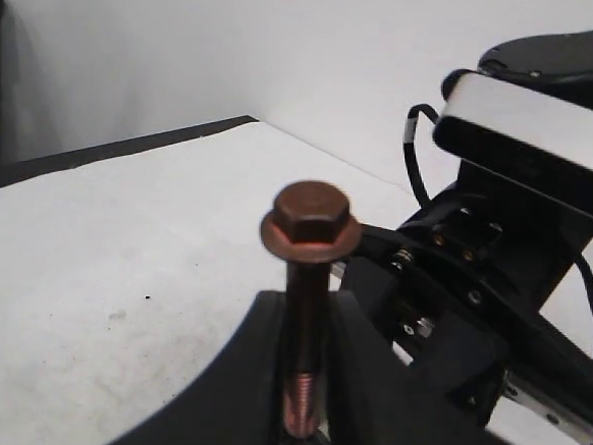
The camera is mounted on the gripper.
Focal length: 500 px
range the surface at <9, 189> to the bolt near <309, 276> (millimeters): 539
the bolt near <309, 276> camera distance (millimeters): 99
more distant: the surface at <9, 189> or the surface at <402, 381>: surface at <9, 189>
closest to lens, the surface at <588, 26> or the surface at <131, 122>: surface at <588, 26>
